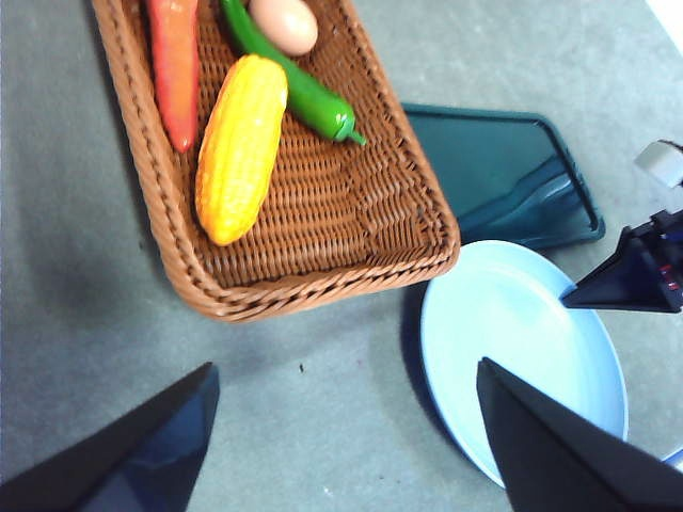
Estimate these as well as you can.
Prompt: A puck slides from the smooth orange carrot horizontally toward the right border of the image. Will it go over the image's central vertical line? Answer in JSON.
Response: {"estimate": "yes"}

Prompt: If this photo were flipped vertically, which side would the smooth orange carrot be on, right or left? Answer in JSON.
Response: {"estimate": "left"}

